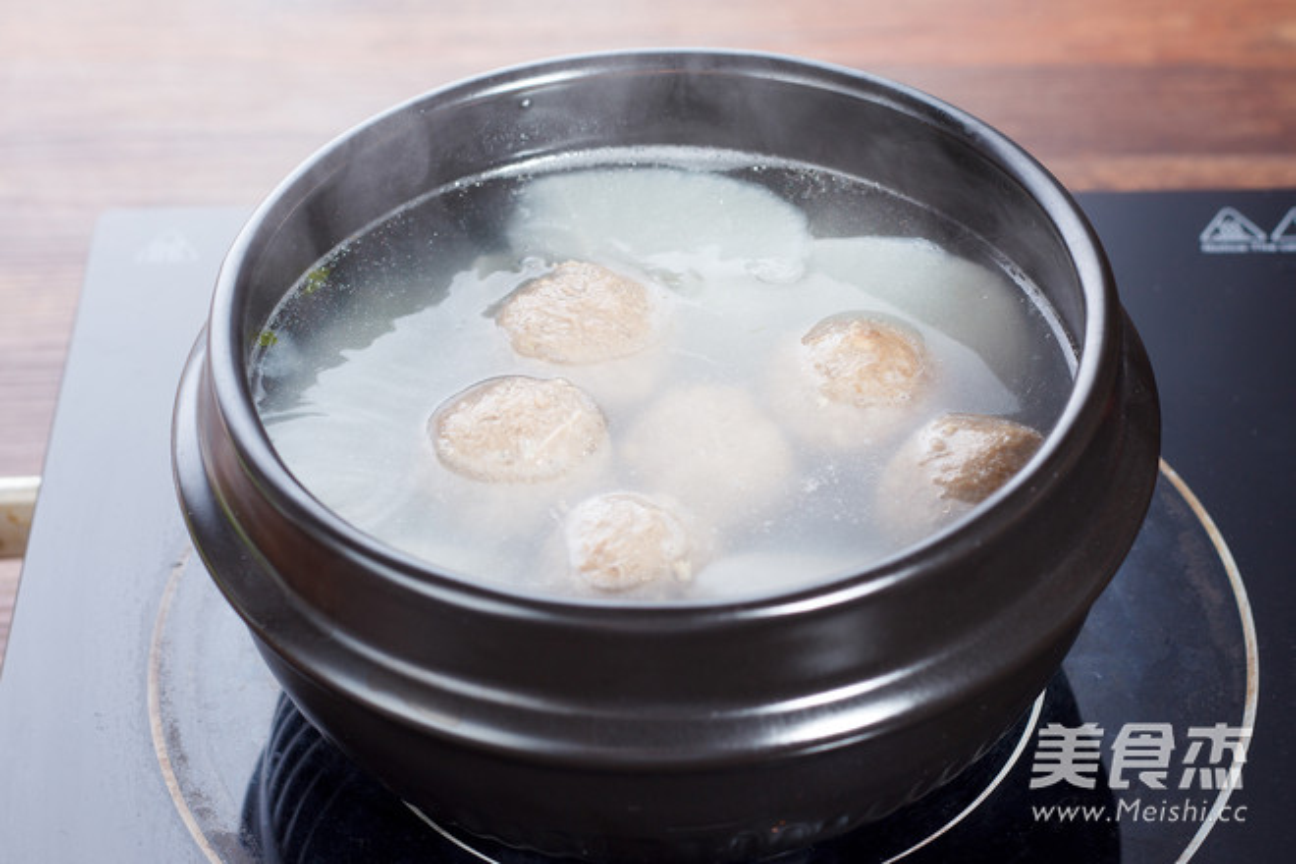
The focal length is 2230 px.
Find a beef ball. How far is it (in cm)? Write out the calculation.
Location: (517, 431)
Endpoints: (431, 436), (605, 425)
Span in the image = √((605 - 431)² + (436 - 425)²) = 174 px
Real span ≈ 4.2 cm
Depth = focal length × real span / span in the image = 2230 × 4.2 / 174 = 53.8 cm
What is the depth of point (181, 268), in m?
0.679
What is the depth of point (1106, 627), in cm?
55.8
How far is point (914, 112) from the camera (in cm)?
54.3
